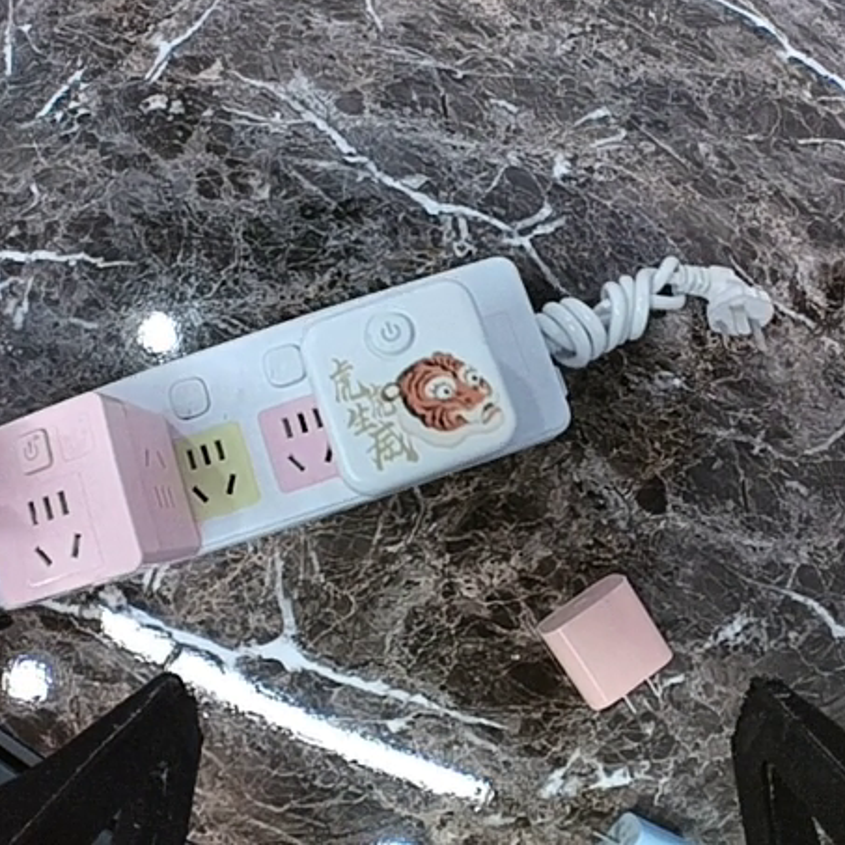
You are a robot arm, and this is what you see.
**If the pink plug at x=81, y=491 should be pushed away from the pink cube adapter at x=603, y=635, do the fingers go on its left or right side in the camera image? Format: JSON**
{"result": "right"}

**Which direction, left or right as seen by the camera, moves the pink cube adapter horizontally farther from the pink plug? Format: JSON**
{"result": "right"}

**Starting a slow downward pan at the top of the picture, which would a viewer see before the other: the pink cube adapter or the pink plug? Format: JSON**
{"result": "the pink plug"}

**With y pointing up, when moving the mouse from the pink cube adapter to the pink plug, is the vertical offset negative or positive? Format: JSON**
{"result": "positive"}

